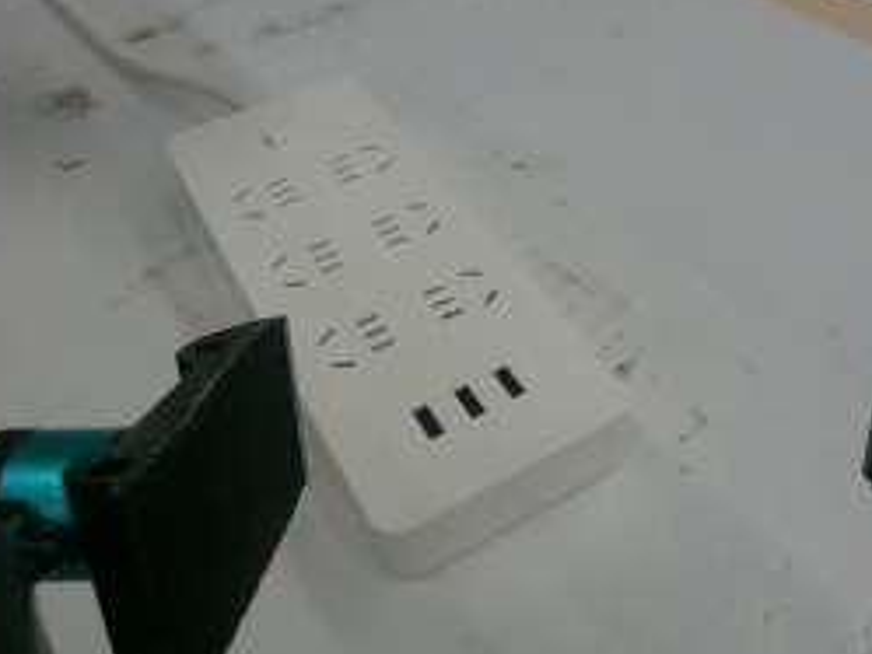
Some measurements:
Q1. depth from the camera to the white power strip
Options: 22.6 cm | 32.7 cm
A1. 22.6 cm

